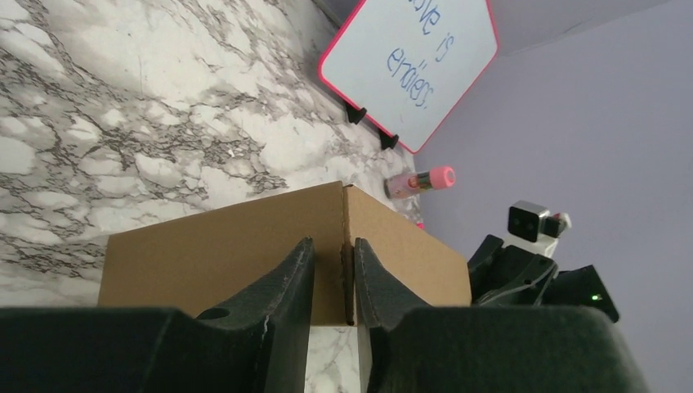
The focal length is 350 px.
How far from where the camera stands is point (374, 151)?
695mm

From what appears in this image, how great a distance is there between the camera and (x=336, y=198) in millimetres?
150

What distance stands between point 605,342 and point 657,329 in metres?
0.916

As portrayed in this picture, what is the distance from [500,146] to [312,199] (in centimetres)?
82.4

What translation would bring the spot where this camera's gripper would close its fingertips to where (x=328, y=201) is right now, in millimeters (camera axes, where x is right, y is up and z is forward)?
(-2, 18, 2)

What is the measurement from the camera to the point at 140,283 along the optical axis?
200 millimetres

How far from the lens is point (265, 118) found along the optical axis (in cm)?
41.0

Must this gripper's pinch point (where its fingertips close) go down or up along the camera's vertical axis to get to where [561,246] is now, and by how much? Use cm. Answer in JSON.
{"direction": "down", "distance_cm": 8.3}

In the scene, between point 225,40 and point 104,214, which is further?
point 225,40

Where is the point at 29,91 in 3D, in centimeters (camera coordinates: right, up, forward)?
(-19.3, 6.6, 21.1)

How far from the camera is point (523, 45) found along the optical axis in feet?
2.760

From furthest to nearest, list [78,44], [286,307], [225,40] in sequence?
[225,40] → [78,44] → [286,307]

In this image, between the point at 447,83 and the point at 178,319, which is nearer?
the point at 178,319

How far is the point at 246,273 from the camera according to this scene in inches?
6.33

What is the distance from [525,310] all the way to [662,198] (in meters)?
0.916

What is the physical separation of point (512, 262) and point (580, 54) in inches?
25.71

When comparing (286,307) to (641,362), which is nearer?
(286,307)

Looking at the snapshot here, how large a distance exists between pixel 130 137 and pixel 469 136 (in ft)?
2.659

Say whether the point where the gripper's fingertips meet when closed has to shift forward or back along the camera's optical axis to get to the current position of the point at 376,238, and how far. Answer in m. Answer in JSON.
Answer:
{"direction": "forward", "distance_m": 0.020}

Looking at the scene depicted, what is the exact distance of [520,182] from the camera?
2.760ft

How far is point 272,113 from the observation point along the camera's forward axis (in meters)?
0.422

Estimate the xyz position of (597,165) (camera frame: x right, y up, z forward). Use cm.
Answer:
(54.4, 7.6, 76.9)

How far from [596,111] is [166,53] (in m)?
0.855

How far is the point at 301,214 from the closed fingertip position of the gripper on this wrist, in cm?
2.1

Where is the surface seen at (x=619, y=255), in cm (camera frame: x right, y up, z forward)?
(56.7, -11.6, 73.6)

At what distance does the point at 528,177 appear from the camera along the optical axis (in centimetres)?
83.5

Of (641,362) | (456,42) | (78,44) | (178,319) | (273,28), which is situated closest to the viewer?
(178,319)
